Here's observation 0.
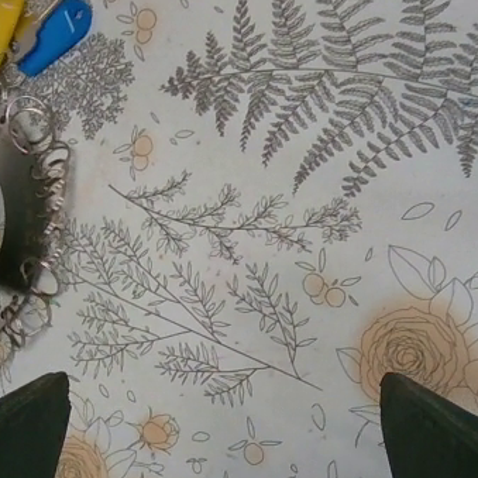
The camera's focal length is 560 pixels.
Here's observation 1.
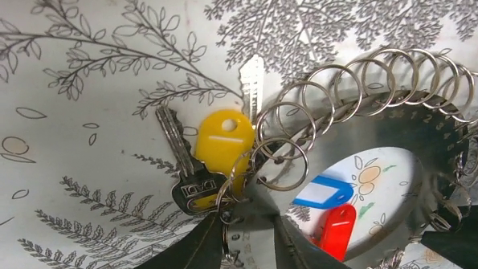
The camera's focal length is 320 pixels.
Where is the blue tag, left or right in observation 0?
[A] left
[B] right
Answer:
A
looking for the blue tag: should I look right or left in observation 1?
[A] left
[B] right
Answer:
B
